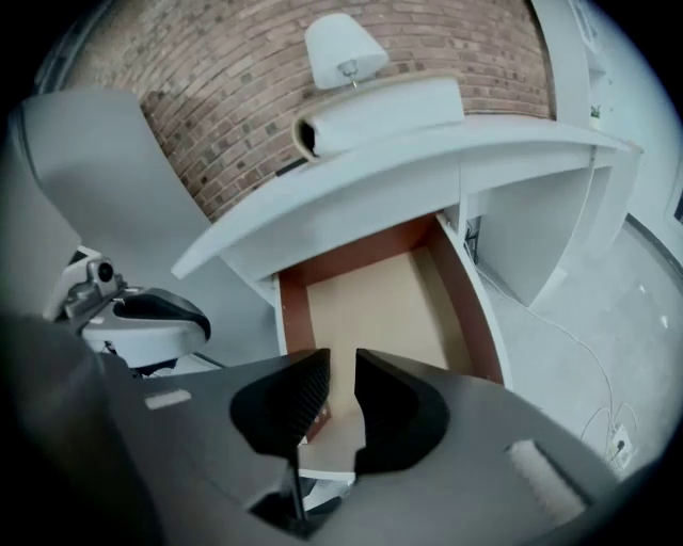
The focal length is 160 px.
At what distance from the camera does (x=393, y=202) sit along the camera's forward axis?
16.9cm

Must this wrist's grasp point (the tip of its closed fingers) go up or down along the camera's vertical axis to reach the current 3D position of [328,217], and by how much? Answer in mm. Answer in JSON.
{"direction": "up", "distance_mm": 114}

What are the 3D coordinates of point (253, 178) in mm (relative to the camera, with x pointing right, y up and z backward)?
(-375, 383, -557)

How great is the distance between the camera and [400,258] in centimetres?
31.5

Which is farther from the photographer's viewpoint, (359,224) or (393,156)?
(359,224)

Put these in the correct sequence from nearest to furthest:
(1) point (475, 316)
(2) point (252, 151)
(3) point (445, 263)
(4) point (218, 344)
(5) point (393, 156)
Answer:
(5) point (393, 156)
(1) point (475, 316)
(3) point (445, 263)
(4) point (218, 344)
(2) point (252, 151)

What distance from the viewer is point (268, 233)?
0.17 metres

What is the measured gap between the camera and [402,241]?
0.947 feet

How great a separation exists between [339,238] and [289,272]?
0.16m

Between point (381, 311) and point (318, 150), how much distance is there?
267mm

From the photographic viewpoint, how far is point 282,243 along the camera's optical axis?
188mm

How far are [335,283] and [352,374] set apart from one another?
18.7 centimetres

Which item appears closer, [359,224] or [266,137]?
[359,224]

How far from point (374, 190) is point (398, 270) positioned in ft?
0.61

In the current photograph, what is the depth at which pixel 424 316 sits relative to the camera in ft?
0.87

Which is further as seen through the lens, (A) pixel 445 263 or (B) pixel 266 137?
(B) pixel 266 137

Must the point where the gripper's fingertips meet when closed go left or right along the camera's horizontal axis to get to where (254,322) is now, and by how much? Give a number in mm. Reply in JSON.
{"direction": "left", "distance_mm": 319}

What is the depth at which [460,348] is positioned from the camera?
22.8 centimetres

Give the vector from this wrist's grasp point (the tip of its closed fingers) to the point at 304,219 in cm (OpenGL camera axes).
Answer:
(-3.7, 11.1, -6.4)

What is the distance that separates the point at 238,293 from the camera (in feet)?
1.88

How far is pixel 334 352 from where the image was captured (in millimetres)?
295

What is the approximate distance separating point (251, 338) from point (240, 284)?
240 millimetres

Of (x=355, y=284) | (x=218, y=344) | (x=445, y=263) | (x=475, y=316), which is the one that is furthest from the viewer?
(x=218, y=344)

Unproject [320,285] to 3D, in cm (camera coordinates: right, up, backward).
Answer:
(-5.3, -3.1, -35.6)

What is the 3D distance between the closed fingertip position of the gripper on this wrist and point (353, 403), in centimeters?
24.1

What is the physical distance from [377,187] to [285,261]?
14.6cm

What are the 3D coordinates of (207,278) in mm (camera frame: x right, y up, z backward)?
(-515, -28, -498)
